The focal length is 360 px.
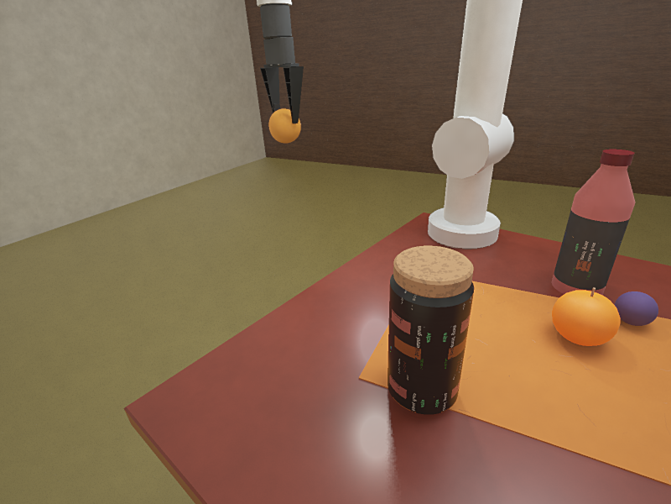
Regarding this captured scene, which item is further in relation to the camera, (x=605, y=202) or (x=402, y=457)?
(x=605, y=202)

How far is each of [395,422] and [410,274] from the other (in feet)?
0.486

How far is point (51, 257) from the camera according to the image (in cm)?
234.8

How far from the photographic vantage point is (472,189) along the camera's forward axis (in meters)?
0.592

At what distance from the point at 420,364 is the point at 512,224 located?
2.448m

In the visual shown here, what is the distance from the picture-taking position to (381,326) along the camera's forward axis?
0.450 metres

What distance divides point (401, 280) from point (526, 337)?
0.753 ft

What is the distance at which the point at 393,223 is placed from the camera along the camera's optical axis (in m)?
2.564

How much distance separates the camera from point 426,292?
271mm

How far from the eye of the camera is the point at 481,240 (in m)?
0.608

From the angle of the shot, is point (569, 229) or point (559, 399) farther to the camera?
point (569, 229)

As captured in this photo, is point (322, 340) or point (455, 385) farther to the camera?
point (322, 340)

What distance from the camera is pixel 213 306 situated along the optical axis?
177.4 cm

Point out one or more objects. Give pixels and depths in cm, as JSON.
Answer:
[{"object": "ball", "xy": [637, 308], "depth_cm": 40.7}, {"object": "jar", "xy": [428, 327], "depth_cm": 28.1}, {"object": "bottle", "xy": [595, 226], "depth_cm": 43.5}]

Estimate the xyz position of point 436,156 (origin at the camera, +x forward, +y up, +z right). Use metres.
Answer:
(0.590, 0.156, 0.166)

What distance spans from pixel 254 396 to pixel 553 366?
1.018ft

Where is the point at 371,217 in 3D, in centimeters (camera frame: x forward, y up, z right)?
(269.5, 26.0, 26.7)

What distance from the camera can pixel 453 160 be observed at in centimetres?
57.3
